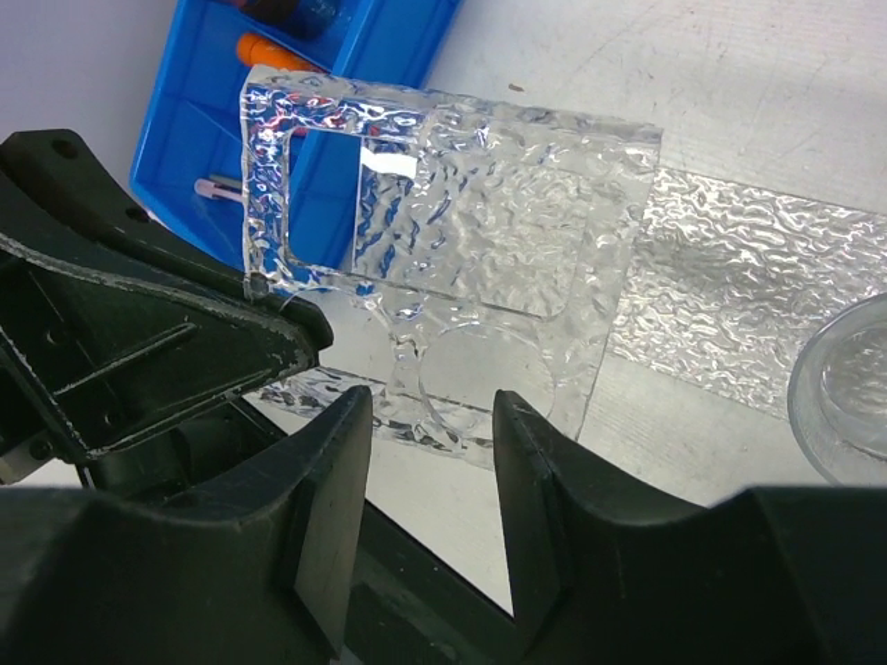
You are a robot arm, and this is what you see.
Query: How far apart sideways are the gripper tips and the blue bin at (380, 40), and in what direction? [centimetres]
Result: Close to 3.7 centimetres to the left.
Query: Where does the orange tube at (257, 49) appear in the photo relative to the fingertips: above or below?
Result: In the photo, the orange tube at (257, 49) is above the fingertips.
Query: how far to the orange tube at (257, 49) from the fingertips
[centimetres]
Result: approx 43.2 centimetres
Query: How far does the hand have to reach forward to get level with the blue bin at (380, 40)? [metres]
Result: That'd be 0.295 metres.
